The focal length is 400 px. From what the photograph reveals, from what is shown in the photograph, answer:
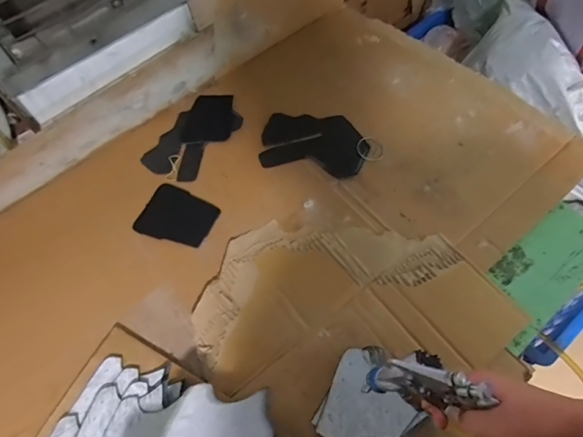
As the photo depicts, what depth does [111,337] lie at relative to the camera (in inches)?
22.67

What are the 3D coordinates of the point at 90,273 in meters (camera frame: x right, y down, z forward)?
(-0.321, 0.087, 0.641)

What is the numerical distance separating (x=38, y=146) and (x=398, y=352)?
0.613 meters

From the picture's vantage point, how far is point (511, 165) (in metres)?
0.680

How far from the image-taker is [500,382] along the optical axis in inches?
14.73

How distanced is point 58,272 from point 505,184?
0.749 meters

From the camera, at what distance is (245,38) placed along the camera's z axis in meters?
0.815

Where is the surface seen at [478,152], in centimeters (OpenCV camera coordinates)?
(32.1, -11.3, 68.6)

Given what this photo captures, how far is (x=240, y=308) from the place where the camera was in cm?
57.5

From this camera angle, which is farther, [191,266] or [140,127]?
[140,127]

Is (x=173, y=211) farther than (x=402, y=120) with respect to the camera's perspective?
No

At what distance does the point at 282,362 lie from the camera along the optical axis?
55.1 cm

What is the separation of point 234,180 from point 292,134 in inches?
5.42

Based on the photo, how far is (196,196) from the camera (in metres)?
0.685

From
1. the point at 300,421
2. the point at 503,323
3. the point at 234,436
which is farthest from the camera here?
the point at 503,323

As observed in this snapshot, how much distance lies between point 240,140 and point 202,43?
0.174 m

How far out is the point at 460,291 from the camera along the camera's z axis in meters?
0.584

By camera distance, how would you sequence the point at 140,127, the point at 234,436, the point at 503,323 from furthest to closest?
the point at 140,127, the point at 503,323, the point at 234,436

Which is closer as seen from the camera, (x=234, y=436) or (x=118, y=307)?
(x=234, y=436)

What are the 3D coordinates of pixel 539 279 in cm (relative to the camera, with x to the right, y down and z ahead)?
(36.8, 9.0, 59.6)

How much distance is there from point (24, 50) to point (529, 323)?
2.672 feet

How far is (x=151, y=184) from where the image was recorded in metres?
0.707

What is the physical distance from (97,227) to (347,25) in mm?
650
